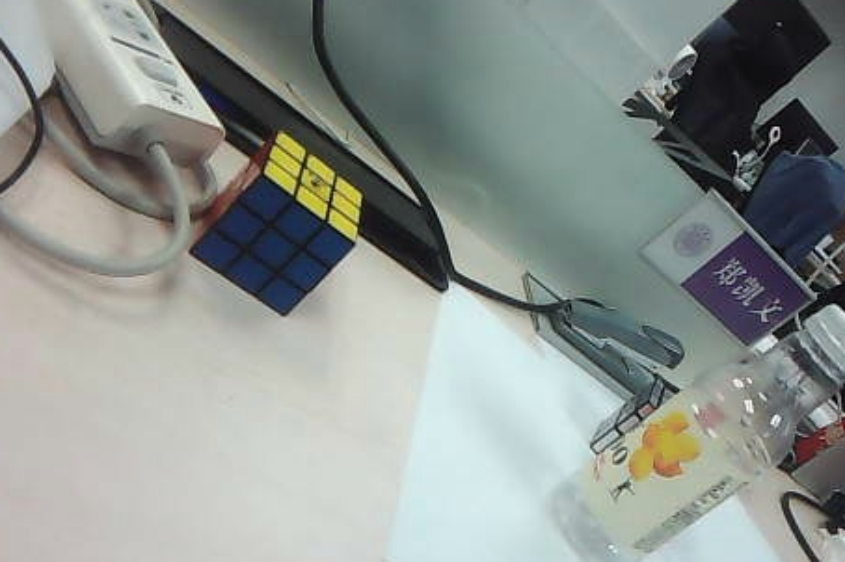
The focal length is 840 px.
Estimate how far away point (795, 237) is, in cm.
361.3
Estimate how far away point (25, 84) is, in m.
0.33
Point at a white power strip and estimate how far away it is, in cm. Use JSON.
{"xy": [140, 101], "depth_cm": 38.6}
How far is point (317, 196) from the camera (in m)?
0.42
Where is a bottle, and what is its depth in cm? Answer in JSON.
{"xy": [657, 477], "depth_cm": 48.4}
